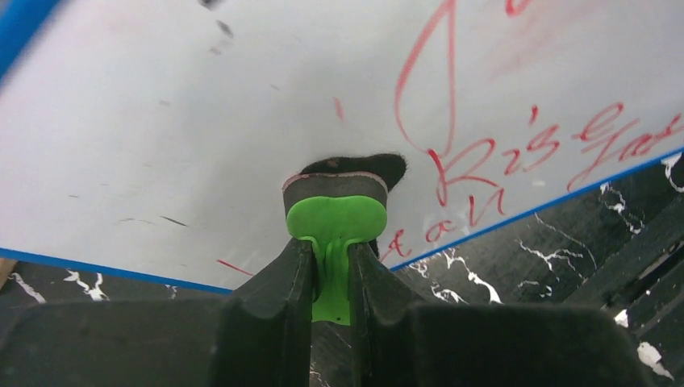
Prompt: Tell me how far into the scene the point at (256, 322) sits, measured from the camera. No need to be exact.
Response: Around 4cm.

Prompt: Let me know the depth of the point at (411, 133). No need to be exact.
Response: Around 12cm.

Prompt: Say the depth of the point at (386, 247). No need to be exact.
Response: Around 19cm.

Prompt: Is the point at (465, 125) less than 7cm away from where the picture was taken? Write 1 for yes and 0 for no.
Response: 0

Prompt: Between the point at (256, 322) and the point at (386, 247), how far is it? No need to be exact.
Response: Around 15cm.

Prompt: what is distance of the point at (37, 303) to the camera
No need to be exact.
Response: Around 28cm.

